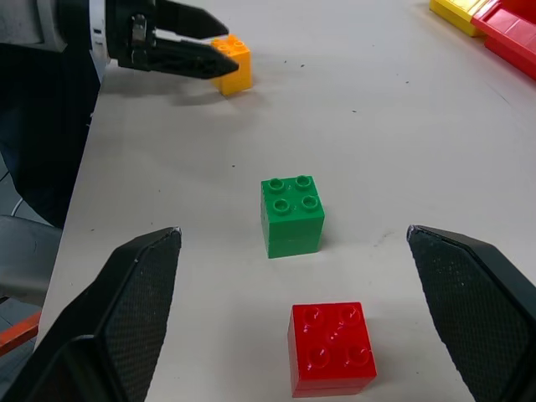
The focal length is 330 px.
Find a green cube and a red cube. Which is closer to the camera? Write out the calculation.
Green cube: at (291, 214), depth ~ 17.6 cm
Red cube: at (331, 347), depth ~ 13.0 cm
Depths: 13.0 < 17.6
Answer: red cube
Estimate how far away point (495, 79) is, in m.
0.333
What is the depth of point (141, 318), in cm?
7.1
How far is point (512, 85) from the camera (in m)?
0.327
